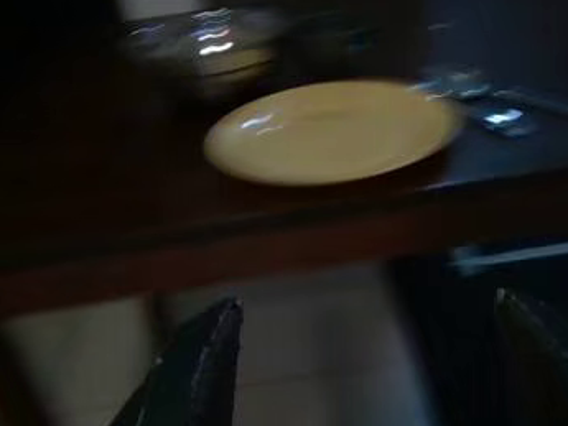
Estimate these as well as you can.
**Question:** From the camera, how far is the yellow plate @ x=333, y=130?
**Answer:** approximately 23.1 inches

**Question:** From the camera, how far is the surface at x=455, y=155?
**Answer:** approximately 20.6 inches

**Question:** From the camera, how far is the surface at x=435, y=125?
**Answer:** approximately 21.9 inches

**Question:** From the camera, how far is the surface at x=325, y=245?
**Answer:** approximately 19.5 inches

